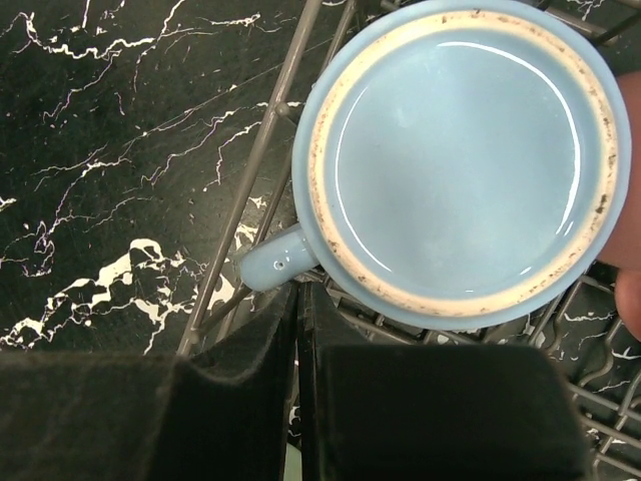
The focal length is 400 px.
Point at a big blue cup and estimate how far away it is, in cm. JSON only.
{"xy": [462, 159], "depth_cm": 11.8}
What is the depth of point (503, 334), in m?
0.219
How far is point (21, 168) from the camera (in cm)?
24.1
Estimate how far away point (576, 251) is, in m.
0.117
